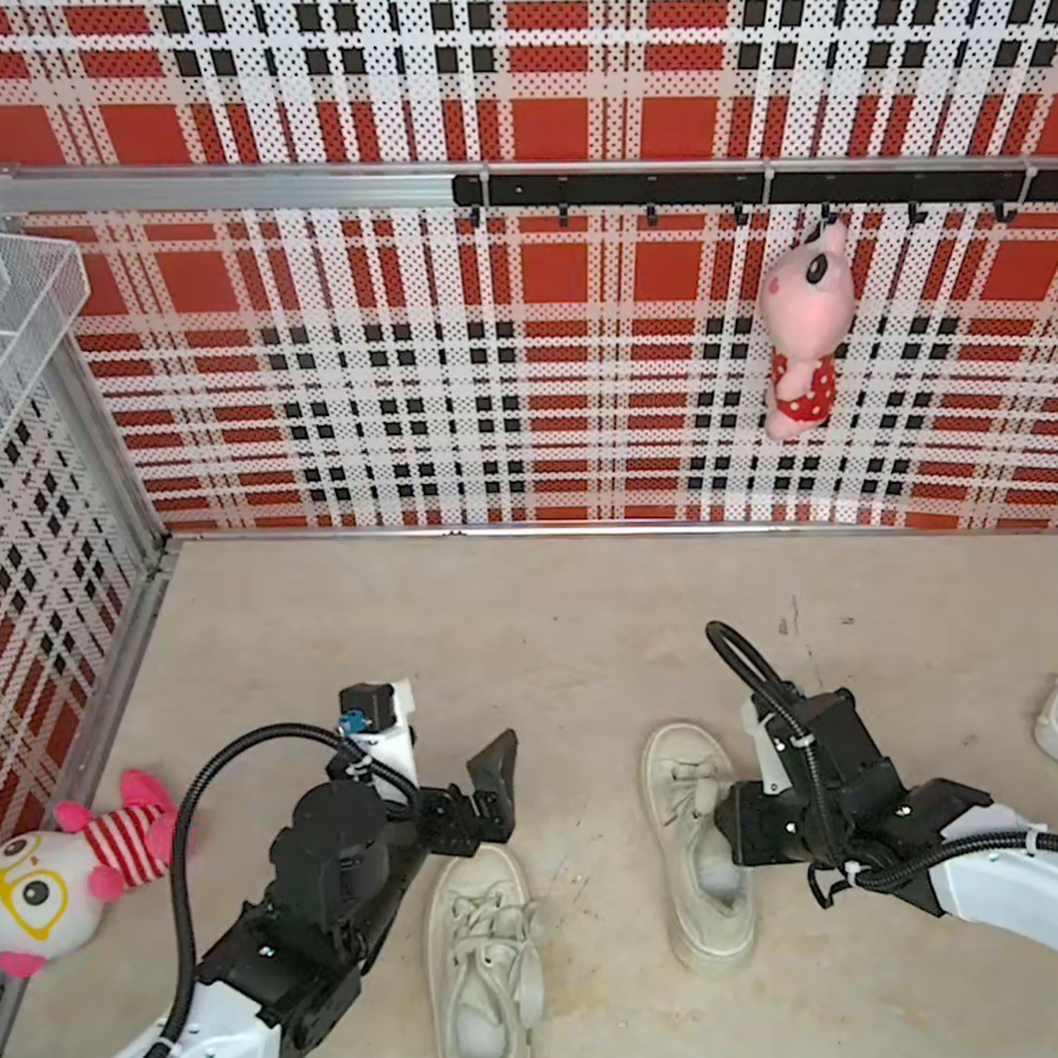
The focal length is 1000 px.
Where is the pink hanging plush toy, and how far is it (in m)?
(807, 302), 0.927 m
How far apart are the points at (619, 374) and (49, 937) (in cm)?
79.0
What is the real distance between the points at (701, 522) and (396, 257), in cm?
50.5
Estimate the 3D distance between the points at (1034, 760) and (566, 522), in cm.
62.7
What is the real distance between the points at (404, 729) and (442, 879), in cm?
25.5
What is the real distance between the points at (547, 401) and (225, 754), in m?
0.615
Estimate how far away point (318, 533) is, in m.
1.276
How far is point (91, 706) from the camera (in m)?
1.140
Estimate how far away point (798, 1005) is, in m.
0.874
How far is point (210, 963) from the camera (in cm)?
59.9
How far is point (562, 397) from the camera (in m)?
1.139
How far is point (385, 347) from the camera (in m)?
1.082
